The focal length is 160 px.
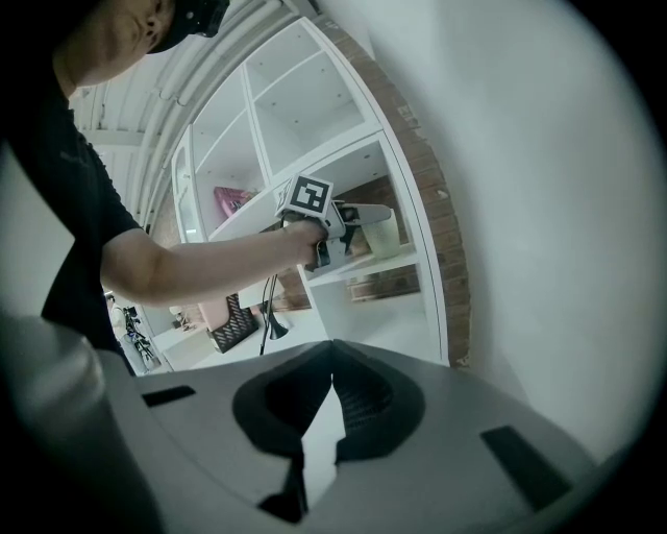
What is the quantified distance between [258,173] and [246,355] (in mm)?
822

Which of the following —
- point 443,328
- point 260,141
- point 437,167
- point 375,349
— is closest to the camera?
point 375,349

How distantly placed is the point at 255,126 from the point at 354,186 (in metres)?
0.348

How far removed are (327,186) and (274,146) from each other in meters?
0.295

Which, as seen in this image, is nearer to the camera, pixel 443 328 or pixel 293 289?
pixel 443 328

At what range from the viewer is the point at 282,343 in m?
0.607

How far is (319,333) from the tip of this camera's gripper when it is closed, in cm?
54.9

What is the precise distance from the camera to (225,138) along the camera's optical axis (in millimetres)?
402

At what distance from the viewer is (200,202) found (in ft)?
1.674

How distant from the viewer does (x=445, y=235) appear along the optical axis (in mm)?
482

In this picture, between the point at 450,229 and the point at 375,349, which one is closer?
the point at 375,349

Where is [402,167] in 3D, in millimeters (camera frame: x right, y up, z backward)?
(122, 175, -242)

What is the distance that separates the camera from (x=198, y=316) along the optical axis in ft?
4.223

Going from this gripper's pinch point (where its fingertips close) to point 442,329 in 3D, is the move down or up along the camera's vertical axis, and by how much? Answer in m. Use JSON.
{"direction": "down", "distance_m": 0.082}

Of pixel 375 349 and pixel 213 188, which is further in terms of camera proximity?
pixel 213 188

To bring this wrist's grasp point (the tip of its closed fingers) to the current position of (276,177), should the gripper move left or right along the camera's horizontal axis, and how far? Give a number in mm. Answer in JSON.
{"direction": "left", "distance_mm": 134}

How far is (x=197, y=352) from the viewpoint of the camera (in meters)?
1.046

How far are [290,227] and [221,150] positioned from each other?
564mm

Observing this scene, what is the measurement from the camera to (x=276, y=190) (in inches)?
13.87

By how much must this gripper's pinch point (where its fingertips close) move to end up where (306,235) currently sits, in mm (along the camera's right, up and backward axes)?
(-38, 102, -145)

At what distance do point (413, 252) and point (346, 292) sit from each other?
32.9 cm

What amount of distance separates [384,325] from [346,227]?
14.66 inches

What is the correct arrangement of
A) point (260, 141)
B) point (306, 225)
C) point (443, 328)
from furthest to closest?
point (260, 141) > point (443, 328) > point (306, 225)

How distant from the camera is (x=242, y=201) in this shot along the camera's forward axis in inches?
24.90

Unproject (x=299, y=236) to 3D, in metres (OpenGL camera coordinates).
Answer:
(-0.057, 0.047, -0.249)

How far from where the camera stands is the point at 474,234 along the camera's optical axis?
0.988 ft

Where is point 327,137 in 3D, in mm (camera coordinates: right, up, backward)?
(-25, 474, -489)
